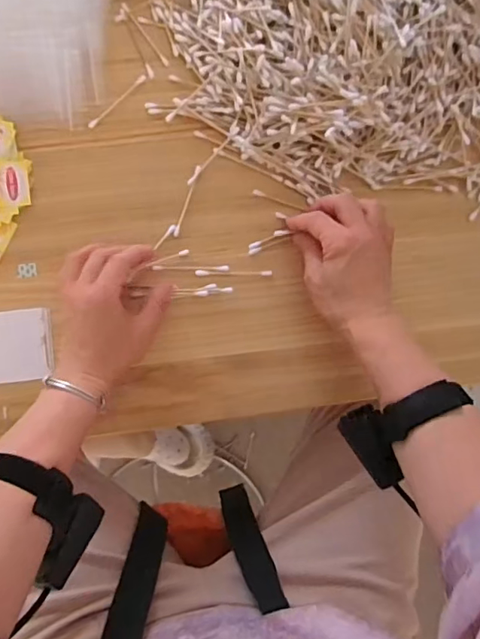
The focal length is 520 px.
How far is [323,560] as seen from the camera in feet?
1.56

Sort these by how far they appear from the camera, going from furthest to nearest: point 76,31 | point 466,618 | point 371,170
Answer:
point 371,170, point 76,31, point 466,618

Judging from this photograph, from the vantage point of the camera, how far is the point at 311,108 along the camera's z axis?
0.47 metres

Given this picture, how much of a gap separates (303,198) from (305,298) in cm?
9.9

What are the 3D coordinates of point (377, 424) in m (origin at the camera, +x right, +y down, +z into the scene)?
(0.108, 0.083, 0.416)

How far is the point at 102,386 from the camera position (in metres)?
0.40

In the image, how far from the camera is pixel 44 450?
0.35 metres

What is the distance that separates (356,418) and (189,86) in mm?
336

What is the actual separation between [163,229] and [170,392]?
0.15 metres

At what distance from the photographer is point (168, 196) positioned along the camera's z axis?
0.49 m

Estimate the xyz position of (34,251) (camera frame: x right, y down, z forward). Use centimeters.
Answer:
(-18.5, -6.1, 46.7)

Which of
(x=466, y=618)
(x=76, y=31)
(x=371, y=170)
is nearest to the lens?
(x=466, y=618)

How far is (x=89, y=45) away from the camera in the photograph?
46.8 centimetres

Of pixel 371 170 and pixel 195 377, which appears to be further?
pixel 371 170

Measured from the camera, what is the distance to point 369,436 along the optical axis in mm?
427

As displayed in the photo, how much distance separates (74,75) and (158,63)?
0.257ft

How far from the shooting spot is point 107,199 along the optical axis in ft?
1.57

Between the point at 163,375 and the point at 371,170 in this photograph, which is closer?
the point at 163,375

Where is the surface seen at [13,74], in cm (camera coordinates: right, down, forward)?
(-19.9, -21.4, 46.1)

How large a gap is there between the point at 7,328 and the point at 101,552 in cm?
21.6

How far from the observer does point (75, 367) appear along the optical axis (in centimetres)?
40.6

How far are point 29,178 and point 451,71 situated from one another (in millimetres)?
405

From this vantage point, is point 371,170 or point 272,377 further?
point 371,170
